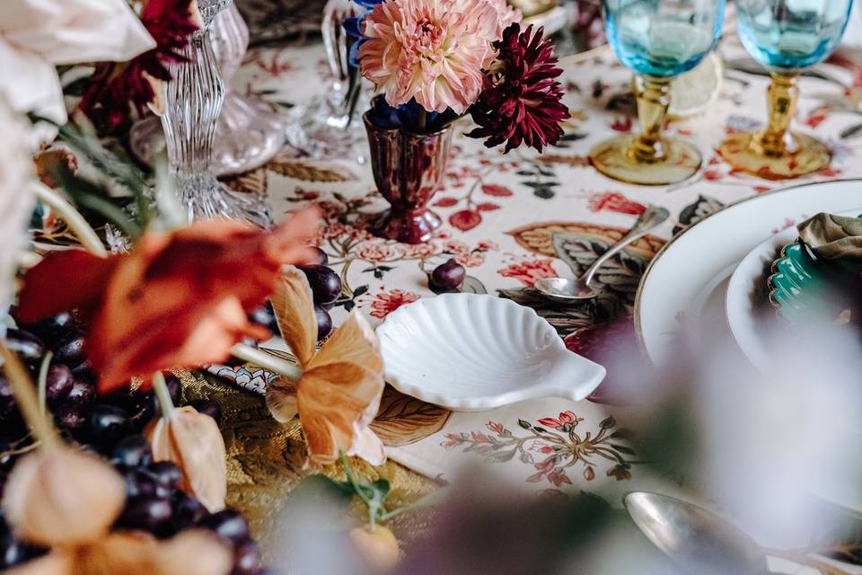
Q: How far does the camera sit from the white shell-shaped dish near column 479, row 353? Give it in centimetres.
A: 71 centimetres
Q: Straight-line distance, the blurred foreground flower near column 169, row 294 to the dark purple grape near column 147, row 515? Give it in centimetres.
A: 9 centimetres
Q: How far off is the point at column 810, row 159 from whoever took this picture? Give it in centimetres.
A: 98 centimetres
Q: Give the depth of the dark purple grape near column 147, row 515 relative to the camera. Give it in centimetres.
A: 53 centimetres
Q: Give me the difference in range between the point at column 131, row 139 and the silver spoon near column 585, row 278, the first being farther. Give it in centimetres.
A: 16 centimetres
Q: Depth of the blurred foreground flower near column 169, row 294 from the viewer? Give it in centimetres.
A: 52 centimetres
